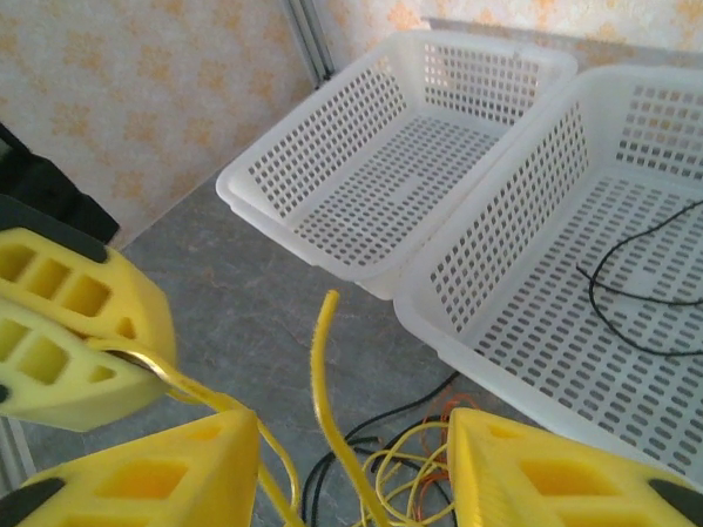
- Find the distance between the surface at (630, 178) and the camera. Round it. Say it as you would aloud.
- forty-seven centimetres
- distance from camera to the surface at (419, 316)? Round it. Say it as you would aloud.
- thirty-three centimetres
- How far away does the surface at (610, 349) sit from the point where this was shot? Round it. Say it as you would aloud.
- thirty-eight centimetres
- Looking at this photo, what's the depth of the surface at (78, 411)? Round it. Say it as you would aloud.
- thirteen centimetres
- Estimate the real-world distance between the surface at (230, 245) and the surface at (419, 316). Round it. Say it as you would aloud.
- thirty-five centimetres
- How far is the surface at (282, 130) from me, looking through this camera? Round it. Say it as you would aloud.
- fifty-five centimetres
